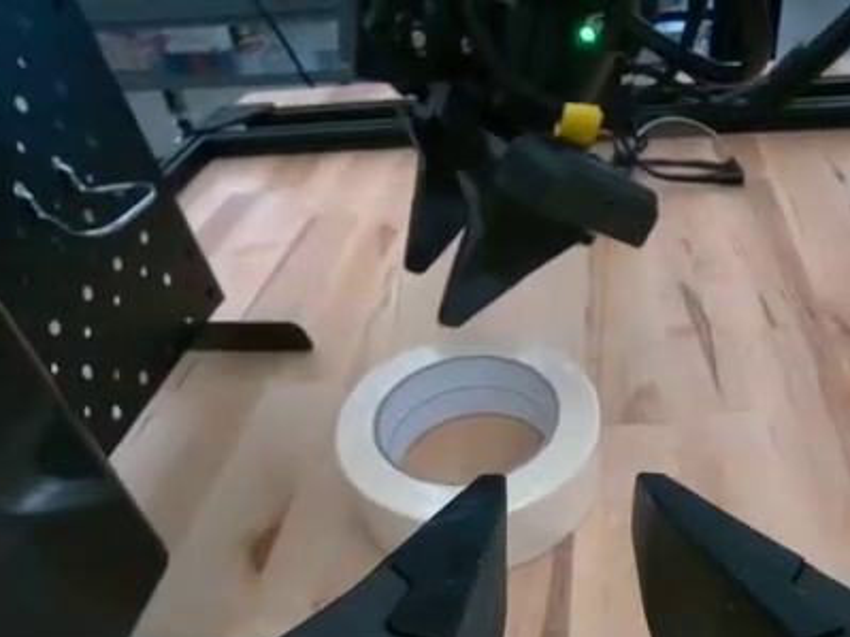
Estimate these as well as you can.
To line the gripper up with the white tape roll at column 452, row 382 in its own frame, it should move 4.2 centimetres to the left and 5.7 centimetres down.
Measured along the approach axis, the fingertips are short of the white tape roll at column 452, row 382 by 22.4 centimetres.
